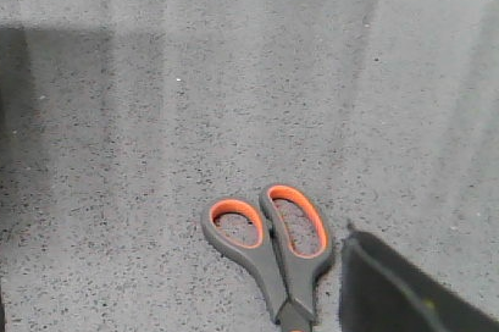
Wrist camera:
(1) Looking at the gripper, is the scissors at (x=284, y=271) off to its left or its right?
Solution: right
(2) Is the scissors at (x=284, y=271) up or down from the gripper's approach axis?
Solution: down
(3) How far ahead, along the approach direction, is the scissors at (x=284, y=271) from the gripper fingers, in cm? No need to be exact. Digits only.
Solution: 19
